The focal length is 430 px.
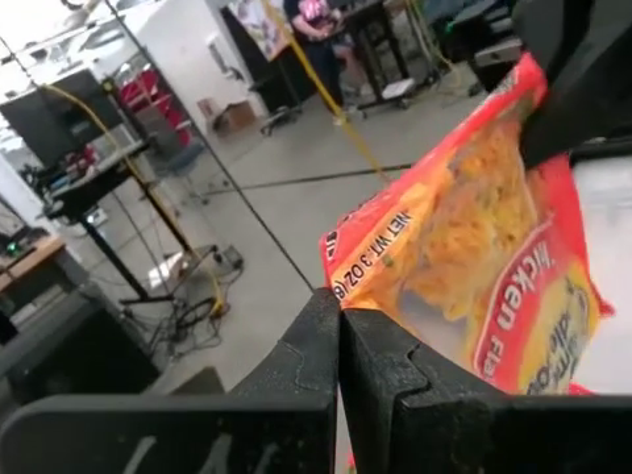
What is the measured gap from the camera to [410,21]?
419.8 centimetres

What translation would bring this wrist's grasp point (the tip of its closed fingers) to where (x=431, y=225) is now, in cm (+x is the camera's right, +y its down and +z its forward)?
(2.8, -2.3, 1.6)

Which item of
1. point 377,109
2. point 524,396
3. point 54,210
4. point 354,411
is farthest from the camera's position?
point 377,109

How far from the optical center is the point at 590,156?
0.55 m

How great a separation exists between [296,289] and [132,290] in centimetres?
123.6

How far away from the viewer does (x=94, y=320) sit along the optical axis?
1887 mm

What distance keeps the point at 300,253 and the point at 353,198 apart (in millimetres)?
587

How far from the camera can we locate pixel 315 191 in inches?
128.64

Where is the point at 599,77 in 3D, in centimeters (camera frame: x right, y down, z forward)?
(10.9, -6.1, 16.7)

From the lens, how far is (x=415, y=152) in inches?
119.02

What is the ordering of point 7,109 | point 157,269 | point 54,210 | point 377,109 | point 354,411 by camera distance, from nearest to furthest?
point 354,411
point 7,109
point 54,210
point 157,269
point 377,109

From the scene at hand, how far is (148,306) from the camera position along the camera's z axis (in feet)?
8.91

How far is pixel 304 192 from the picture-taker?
3344 millimetres

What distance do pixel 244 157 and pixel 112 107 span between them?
9.182 ft

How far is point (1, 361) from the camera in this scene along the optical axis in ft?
5.88

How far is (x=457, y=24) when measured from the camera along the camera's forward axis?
9.85 inches

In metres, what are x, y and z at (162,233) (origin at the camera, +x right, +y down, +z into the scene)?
(-1.255, -0.026, 3.441)

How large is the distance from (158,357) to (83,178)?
1106 mm

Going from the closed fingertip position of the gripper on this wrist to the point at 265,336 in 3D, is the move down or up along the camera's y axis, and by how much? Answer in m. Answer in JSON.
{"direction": "down", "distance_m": 0.453}

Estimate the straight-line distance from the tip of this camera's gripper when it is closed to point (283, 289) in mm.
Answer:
2205

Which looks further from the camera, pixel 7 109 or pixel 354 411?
pixel 7 109

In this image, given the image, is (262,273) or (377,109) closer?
(262,273)

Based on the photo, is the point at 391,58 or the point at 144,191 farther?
the point at 391,58

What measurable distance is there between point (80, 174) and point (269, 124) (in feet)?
11.80

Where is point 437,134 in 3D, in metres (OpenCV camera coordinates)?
(0.865, -0.726, 3.080)

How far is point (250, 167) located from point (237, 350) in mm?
2990

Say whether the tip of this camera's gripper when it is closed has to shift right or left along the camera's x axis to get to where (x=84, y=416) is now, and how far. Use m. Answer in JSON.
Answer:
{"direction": "left", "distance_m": 0.024}
